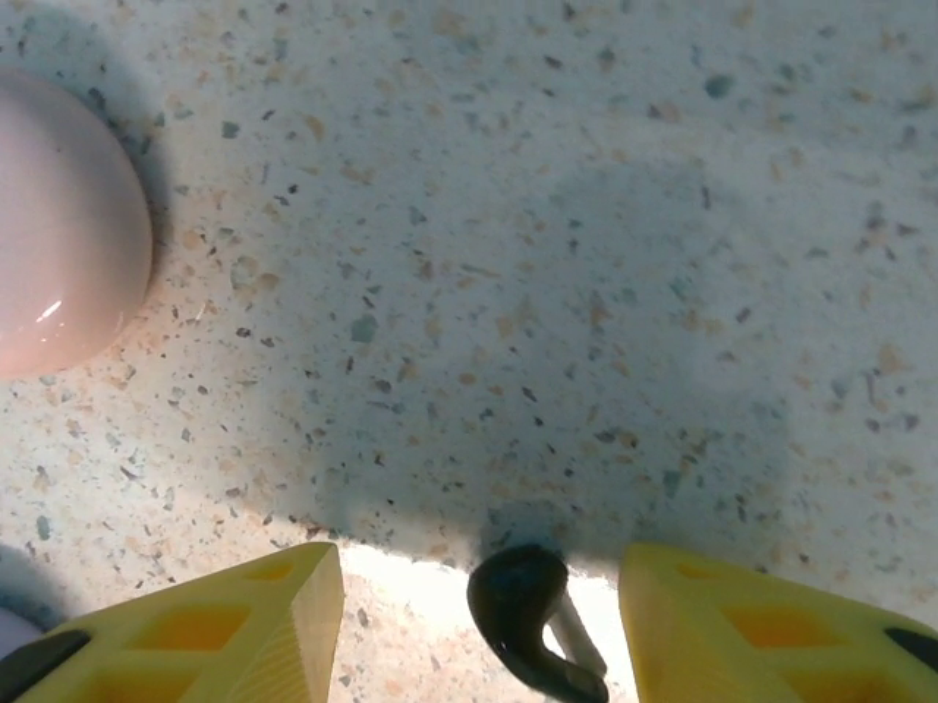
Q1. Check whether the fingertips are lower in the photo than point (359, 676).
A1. no

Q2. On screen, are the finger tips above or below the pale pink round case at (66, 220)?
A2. below

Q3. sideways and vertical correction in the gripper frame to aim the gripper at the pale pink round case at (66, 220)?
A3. left: 6.0 centimeters, up: 5.3 centimeters

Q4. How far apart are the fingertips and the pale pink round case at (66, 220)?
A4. 8.2 centimeters

